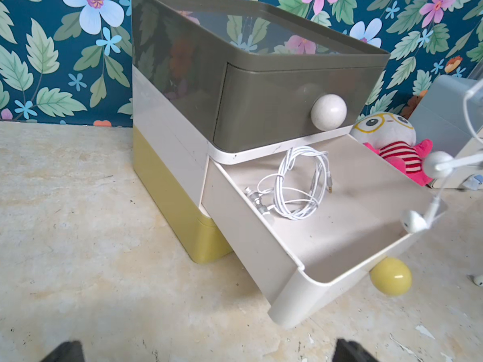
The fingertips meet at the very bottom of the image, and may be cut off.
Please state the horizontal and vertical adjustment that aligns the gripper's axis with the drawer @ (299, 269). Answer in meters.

0.054 to the right; 0.023 down

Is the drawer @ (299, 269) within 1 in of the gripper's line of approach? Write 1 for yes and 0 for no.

0

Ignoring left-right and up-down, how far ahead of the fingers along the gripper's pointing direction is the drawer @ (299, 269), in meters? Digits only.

0.070

